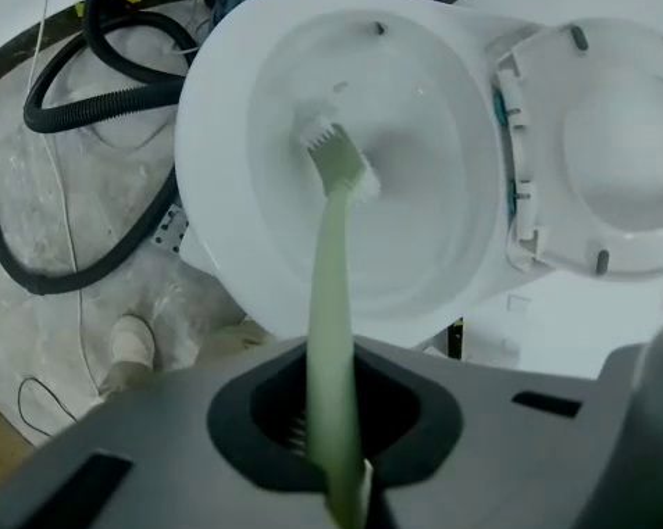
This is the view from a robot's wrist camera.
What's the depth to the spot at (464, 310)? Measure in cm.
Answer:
24.4 centimeters
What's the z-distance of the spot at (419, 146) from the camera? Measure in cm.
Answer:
30.6 centimeters
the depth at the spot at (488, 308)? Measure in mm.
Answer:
814 millimeters
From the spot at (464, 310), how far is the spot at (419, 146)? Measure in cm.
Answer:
26.6 centimeters
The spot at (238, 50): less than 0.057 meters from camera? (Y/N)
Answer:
N
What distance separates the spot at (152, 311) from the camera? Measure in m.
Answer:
0.398 meters
